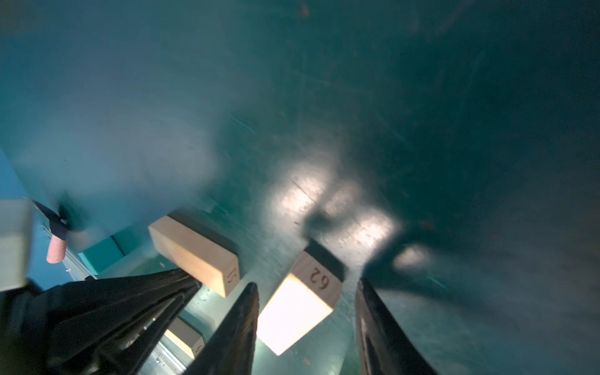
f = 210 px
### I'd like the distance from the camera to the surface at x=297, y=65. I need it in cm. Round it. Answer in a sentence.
The depth of the surface at x=297, y=65 is 7cm.

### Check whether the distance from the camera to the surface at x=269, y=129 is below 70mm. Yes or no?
No.

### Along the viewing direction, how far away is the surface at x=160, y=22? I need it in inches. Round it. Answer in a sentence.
The surface at x=160, y=22 has a depth from the camera of 4in.

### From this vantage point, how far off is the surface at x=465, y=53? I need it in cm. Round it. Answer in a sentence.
From where the picture was taken, the surface at x=465, y=53 is about 5cm away.

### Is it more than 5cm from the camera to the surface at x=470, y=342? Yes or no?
Yes.

